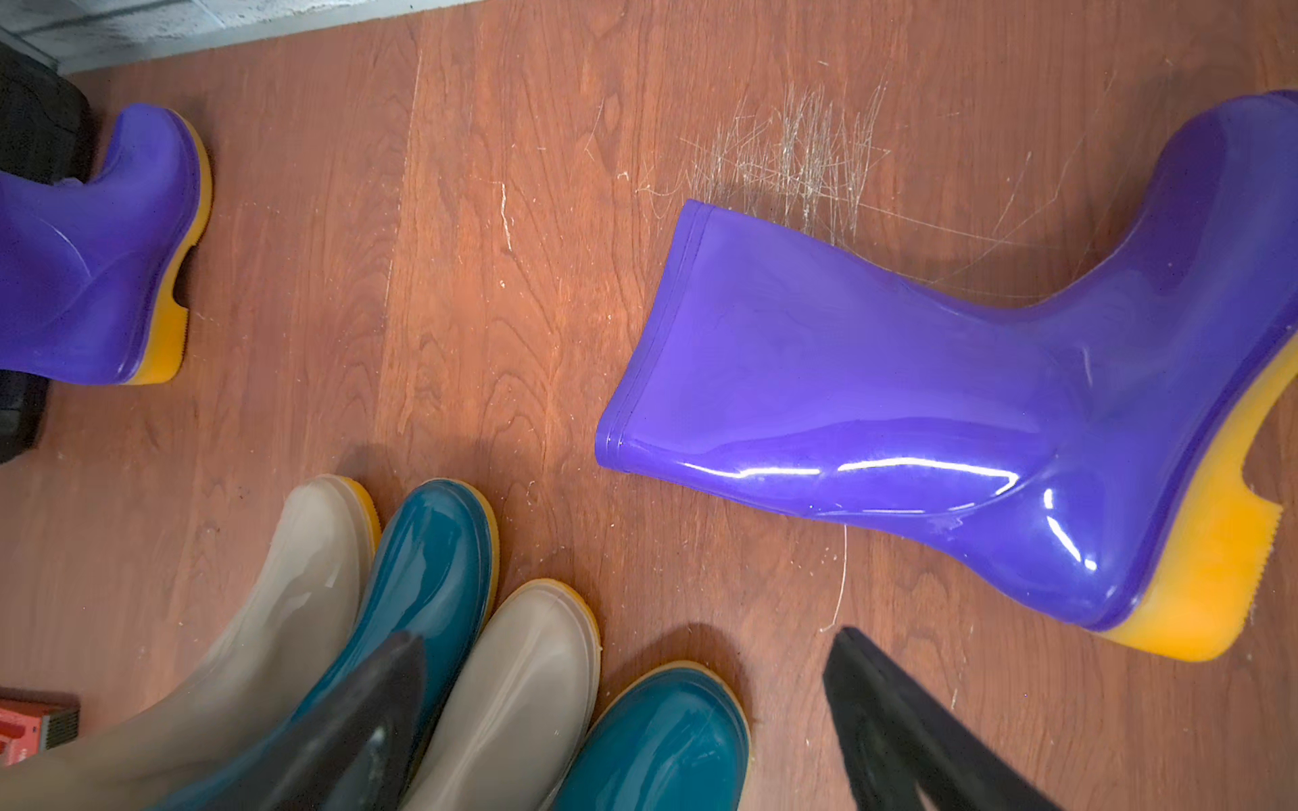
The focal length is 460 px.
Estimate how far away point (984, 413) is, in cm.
20.4
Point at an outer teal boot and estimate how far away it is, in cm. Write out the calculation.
Location: (664, 753)
Edge pixels: (589, 735), (749, 735)
Size in the image = 749 - 589 = 160 px
True size ≈ 9.0 cm
Distance = focal length × true size / size in the image = 460 × 9.0 / 160 = 25.9 cm
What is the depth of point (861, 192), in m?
0.285
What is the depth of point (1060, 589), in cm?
19.0
